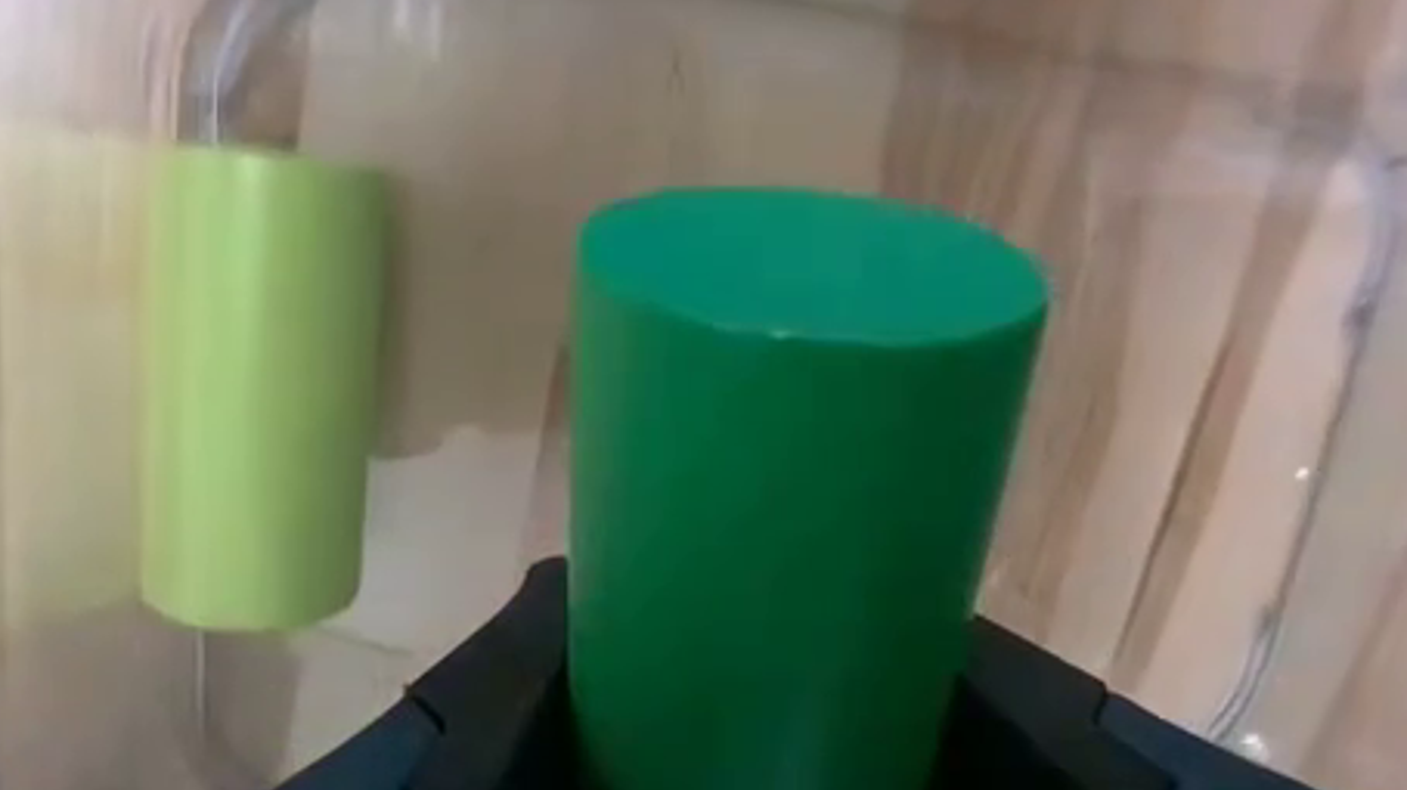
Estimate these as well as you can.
If a photographer sorted just the light green cylinder @ <258, 385> and the dark green cylinder @ <785, 559> into near and far layers, would the light green cylinder @ <258, 385> go in the background or the foreground?
The background

If a second camera were placed far out along the first camera's view direction, facing back at it, which object would it see as closer, the dark green cylinder @ <785, 559> or the light green cylinder @ <258, 385>?
The light green cylinder

Treating the image as a 2D array with row 0 at the bottom, is the light green cylinder @ <258, 385> in a higher-numbered row than the dark green cylinder @ <785, 559>?
Yes

Which word wrongly describes where the light green cylinder @ <258, 385> is relative to the dark green cylinder @ <785, 559>, right or left?
Right

Of right or left, which half of the picture contains the light green cylinder @ <258, 385>?
Left

